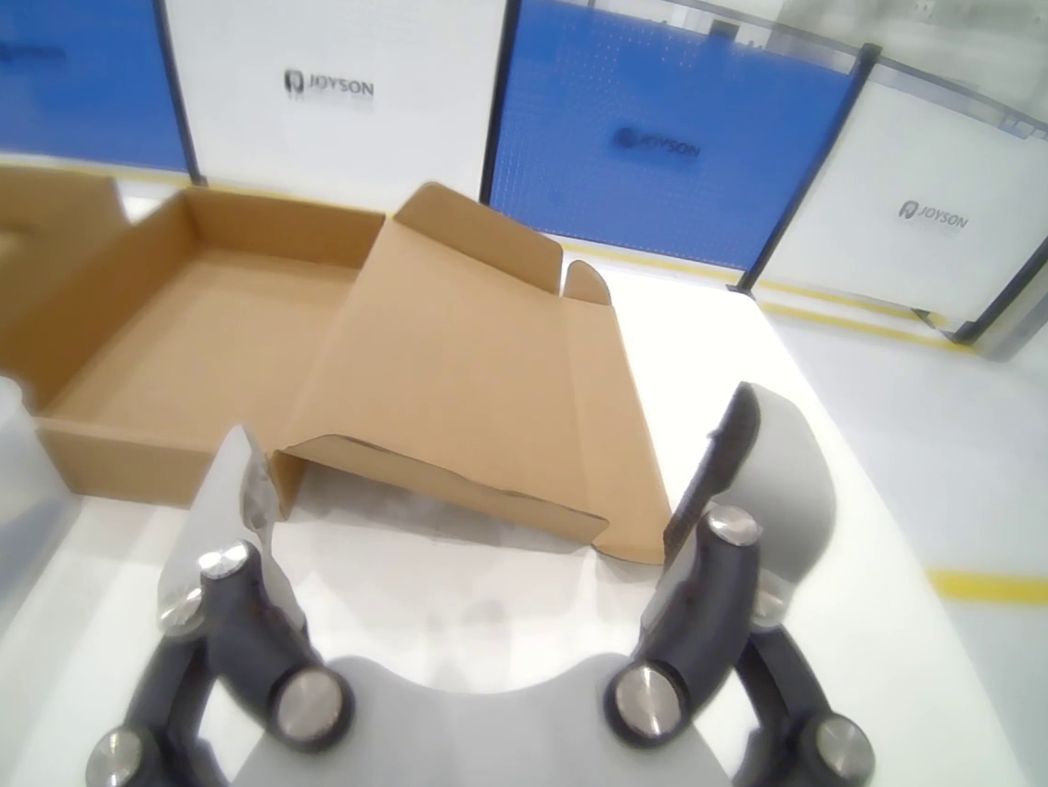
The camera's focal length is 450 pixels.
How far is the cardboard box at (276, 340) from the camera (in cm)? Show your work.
True size ≈ 48.5 cm
Endpoints: (32, 311), (633, 384)
Size in the image = sqrt((633 - 32)^2 + (384 - 311)^2) = 605 px
Depth = focal length * true size / size in the image = 450 * 48.5 / 605 = 36.1 cm
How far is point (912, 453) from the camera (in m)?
1.76
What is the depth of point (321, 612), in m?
0.25
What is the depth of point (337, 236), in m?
0.48
